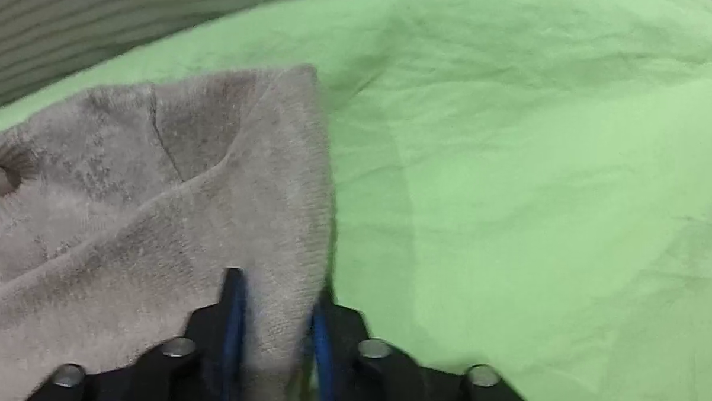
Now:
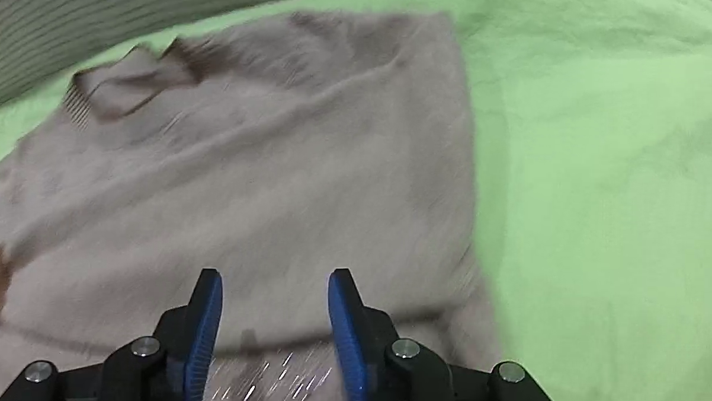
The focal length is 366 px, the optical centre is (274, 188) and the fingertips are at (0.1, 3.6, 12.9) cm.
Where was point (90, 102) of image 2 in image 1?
out of view
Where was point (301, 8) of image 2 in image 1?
[98, 84]
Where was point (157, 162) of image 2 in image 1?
out of view
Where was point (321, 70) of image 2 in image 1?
[128, 177]
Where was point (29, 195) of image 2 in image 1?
out of view
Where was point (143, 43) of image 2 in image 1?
out of view
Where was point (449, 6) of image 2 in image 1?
[318, 51]
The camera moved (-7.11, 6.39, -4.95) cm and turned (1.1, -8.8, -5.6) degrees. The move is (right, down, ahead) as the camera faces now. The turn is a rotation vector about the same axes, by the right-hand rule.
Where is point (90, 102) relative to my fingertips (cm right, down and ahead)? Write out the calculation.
Match in image 1: out of view, so can't triangulate
Depth: about 27.5 cm
Right of the camera: about -15.5 cm
Down from the camera: about -7.2 cm
Offset = (right, down, depth) - fingertips = (-15.5, -7.2, 27.5) - (0.1, 3.6, 12.9) = (-15.6, -10.8, 14.6) cm
If I closed now, would that point be between the fingertips? no
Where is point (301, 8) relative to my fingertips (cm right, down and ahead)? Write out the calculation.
Match in image 1: (98, 84)
Lens distortion: too large to triangulate
Depth: about 23.5 cm
Right of the camera: about 1.8 cm
Down from the camera: about -12.6 cm
Offset = (right, down, depth) - fingertips = (1.8, -12.6, 23.5) - (0.1, 3.6, 12.9) = (1.7, -16.2, 10.6) cm
If I closed now, would that point be between the fingertips? no
